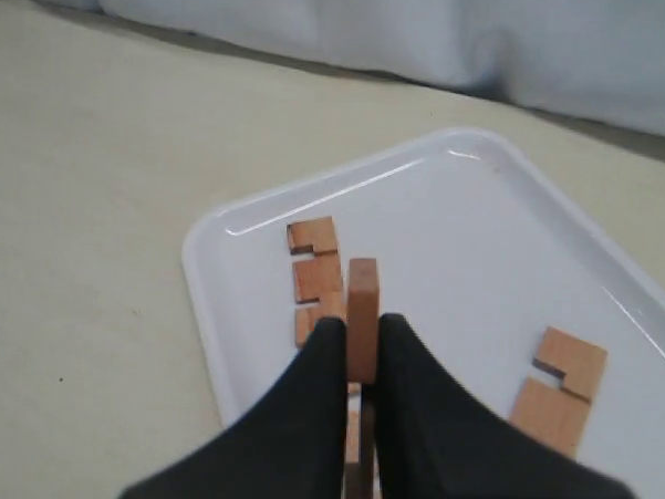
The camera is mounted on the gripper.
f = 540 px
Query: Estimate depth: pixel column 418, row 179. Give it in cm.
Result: roughly 32.0 cm
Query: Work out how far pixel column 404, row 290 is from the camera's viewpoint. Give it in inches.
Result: roughly 10.6 in
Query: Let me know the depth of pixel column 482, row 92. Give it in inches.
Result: roughly 14.7 in
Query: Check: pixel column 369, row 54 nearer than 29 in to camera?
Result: yes
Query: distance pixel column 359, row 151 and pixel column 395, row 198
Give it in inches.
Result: roughly 2.1 in
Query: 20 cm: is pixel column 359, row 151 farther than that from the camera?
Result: yes
